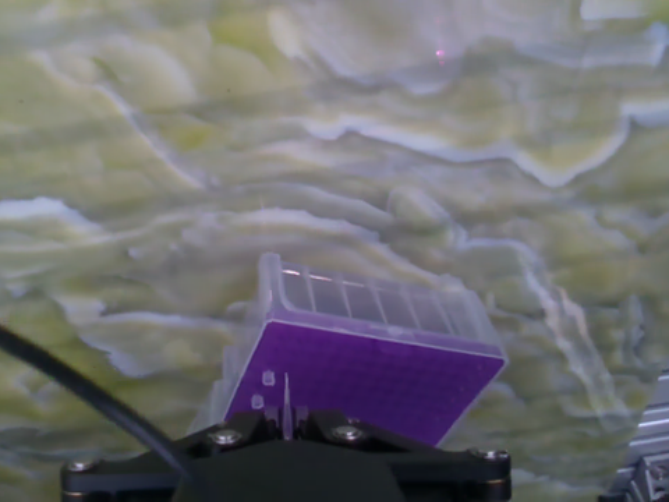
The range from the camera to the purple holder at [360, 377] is 12 inches.
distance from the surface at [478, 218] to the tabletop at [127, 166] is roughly 6 inches
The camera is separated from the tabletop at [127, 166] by 10 inches.
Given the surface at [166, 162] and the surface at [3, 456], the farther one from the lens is the surface at [3, 456].
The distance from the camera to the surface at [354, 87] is 10 inches.
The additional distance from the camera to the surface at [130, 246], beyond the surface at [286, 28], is 2 inches.
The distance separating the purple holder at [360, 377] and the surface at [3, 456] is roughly 9 inches.
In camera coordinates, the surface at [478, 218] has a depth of 12 inches.
